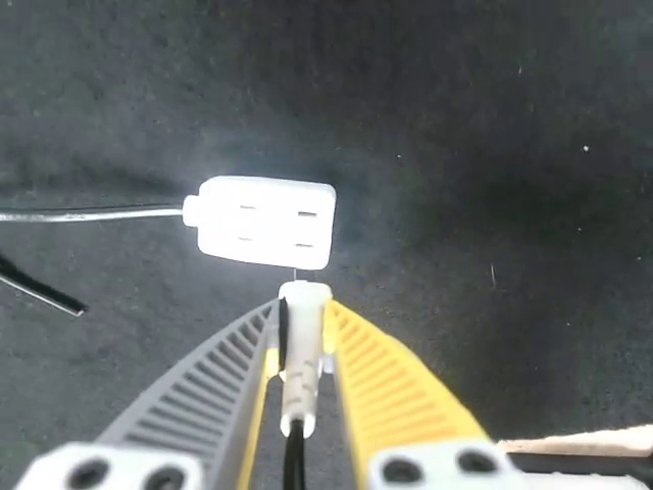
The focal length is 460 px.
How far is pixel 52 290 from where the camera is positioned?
20.9 centimetres

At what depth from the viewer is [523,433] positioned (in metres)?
0.200

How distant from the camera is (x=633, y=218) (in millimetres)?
172

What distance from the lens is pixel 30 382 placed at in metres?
0.224

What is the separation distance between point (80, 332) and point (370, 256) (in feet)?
0.451

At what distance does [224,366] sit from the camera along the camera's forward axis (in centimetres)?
10.0

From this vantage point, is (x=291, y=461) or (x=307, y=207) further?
(x=307, y=207)

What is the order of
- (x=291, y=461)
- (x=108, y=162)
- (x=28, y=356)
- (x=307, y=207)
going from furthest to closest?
(x=28, y=356)
(x=108, y=162)
(x=307, y=207)
(x=291, y=461)

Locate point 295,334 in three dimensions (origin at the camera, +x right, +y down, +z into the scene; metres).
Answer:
(-0.006, 0.027, 0.131)

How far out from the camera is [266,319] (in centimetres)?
12.2

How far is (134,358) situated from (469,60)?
0.188 meters

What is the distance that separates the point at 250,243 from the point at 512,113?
0.348ft

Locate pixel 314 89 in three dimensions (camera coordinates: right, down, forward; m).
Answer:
(0.000, -0.056, 0.174)

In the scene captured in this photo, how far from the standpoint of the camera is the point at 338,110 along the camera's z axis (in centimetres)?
17.5

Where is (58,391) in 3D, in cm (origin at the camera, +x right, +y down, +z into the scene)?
(-12.3, 7.3, 22.4)

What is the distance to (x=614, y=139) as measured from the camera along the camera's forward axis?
6.50 inches

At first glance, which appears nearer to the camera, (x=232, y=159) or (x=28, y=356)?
(x=232, y=159)

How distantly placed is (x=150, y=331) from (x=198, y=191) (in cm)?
6.9

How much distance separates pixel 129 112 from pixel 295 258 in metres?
0.089

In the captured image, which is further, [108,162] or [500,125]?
[108,162]

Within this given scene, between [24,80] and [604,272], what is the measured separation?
0.239m

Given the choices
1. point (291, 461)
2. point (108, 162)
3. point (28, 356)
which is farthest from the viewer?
point (28, 356)

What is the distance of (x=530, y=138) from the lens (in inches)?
6.65
